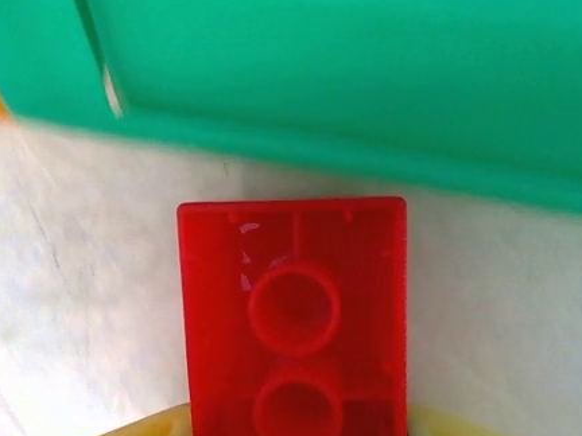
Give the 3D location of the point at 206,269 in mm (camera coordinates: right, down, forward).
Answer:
(-12, 7, 73)

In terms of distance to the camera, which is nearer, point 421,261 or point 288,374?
point 288,374

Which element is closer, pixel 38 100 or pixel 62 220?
pixel 38 100

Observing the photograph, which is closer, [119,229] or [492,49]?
[492,49]

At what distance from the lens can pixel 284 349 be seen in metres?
0.07

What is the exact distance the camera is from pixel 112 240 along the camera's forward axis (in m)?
0.10

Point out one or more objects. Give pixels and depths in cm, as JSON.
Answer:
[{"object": "green bin", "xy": [407, 58], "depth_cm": 5.1}]

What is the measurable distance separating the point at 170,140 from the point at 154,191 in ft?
0.13

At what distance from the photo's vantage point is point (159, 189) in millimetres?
100

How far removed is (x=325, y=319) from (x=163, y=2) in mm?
43

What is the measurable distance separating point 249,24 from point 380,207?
2.9 centimetres

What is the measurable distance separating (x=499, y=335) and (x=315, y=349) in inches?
1.62

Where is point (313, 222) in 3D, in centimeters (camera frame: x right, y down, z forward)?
(0.3, 0.1, 7.1)

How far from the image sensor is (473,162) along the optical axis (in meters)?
0.06

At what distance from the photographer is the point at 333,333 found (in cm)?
6.9

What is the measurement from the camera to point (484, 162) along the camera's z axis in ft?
0.19

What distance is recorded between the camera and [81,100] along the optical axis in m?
0.06

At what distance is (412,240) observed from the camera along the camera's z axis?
9.4cm
